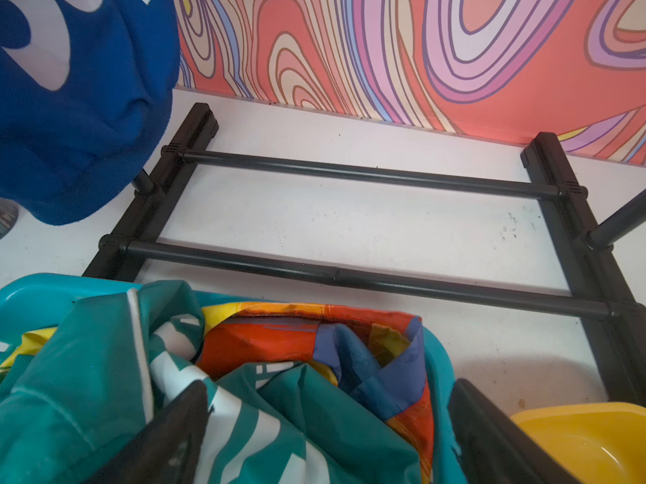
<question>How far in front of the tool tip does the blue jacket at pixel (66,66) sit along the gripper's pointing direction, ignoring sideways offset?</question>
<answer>Approx. 17.5 centimetres.</answer>
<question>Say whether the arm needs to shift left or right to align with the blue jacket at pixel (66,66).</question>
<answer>The answer is left.</answer>
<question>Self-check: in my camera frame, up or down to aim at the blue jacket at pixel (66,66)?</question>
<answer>Shift up.</answer>
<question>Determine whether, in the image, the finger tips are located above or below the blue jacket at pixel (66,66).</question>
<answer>The finger tips appear below the blue jacket at pixel (66,66) in the image.</answer>
